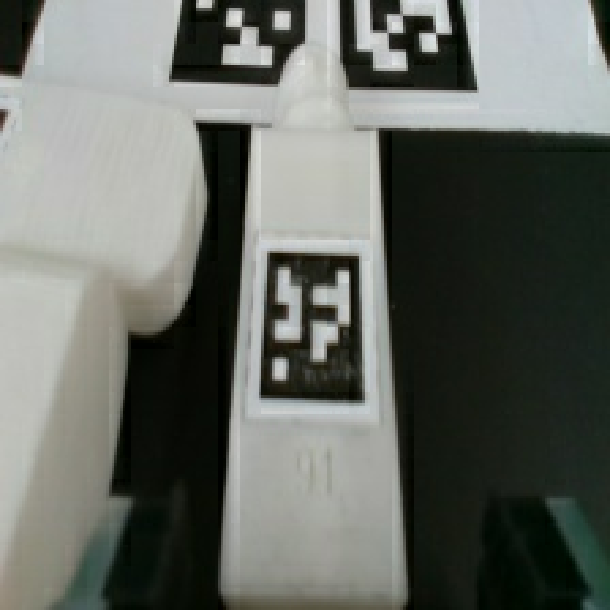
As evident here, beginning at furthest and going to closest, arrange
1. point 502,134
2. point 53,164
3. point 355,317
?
point 502,134 → point 53,164 → point 355,317

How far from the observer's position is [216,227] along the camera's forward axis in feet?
0.43

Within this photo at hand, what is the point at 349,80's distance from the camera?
15.3cm

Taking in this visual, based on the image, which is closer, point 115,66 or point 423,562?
point 423,562

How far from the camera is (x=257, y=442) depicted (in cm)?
7.6

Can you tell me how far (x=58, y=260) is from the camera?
9.6cm

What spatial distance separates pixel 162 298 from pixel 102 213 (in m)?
0.02

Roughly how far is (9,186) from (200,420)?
5.8 cm

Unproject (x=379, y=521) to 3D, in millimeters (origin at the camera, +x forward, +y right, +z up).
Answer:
(71, 12, -21)

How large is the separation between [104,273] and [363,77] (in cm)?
9.6

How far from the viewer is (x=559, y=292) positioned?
0.12m

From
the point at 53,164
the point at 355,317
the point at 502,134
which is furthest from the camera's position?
the point at 502,134

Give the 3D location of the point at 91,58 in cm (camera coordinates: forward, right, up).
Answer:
(15.6, -7.9, 4.9)

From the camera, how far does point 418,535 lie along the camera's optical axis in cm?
10.2

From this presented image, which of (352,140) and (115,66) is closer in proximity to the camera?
(352,140)

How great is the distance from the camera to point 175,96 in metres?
0.15

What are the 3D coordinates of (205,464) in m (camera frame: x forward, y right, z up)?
(0.107, -0.026, -0.023)

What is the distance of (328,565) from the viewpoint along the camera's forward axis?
0.07 metres

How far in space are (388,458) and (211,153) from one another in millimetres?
91

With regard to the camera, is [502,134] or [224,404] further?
[502,134]

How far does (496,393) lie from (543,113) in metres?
0.07

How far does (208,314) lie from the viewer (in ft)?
0.40
